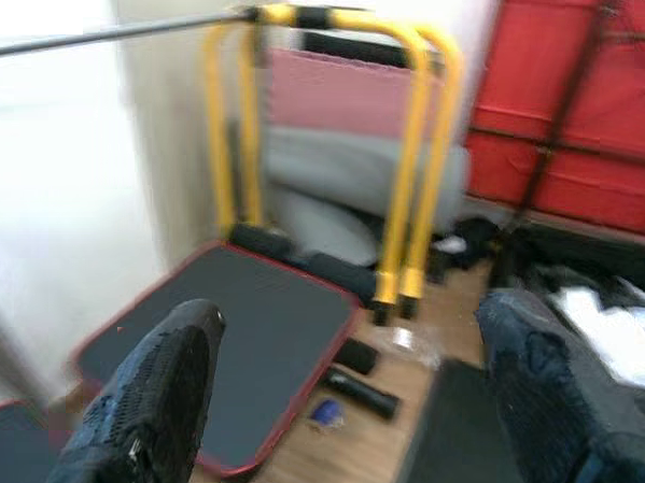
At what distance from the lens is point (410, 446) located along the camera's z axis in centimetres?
94.1

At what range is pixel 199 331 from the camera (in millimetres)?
88

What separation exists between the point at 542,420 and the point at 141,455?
6.4 cm

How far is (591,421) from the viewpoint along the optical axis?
63 mm

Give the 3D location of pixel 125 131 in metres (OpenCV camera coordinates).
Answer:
(-0.424, -0.237, 0.943)

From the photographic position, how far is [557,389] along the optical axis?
0.232ft

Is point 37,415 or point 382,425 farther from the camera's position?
point 382,425

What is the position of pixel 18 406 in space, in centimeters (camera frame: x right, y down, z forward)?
(-38.3, 20.8, 55.4)

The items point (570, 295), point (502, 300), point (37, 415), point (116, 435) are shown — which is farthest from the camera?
point (570, 295)

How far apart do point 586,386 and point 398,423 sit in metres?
1.015

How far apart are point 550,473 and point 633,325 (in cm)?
115.6

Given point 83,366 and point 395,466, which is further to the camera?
point 395,466

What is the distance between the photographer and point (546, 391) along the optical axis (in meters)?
0.073

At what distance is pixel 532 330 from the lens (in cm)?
7.9

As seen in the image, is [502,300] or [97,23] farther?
[97,23]

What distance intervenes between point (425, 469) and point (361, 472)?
13.5 centimetres

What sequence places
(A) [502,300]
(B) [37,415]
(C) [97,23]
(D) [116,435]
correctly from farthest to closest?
(C) [97,23]
(B) [37,415]
(A) [502,300]
(D) [116,435]

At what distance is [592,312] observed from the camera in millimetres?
1025

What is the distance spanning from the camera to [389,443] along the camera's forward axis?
3.133 feet

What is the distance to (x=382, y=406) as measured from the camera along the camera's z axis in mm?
942

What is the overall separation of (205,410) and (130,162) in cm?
99.7

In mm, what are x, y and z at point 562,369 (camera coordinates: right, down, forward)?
(40, 21, 71)

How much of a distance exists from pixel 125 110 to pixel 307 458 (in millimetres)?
835
